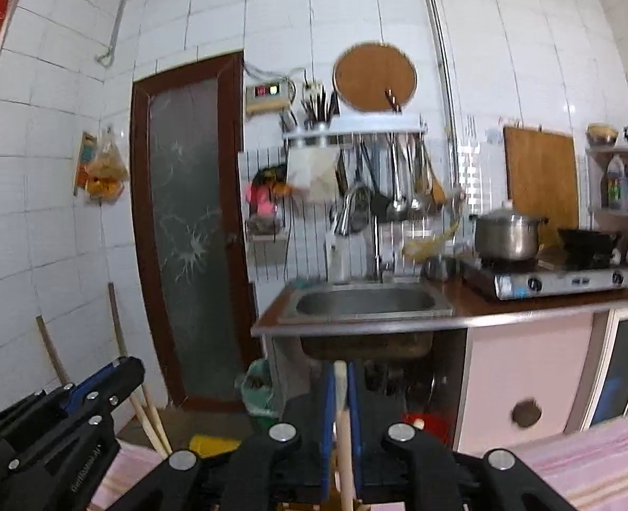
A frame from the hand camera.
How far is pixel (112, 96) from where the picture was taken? Roughly 1.44m
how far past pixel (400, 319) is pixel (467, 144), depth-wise Roughly 0.42m
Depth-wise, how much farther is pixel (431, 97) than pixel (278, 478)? Roughly 1.21m
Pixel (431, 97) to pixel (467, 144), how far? Roughly 0.27m
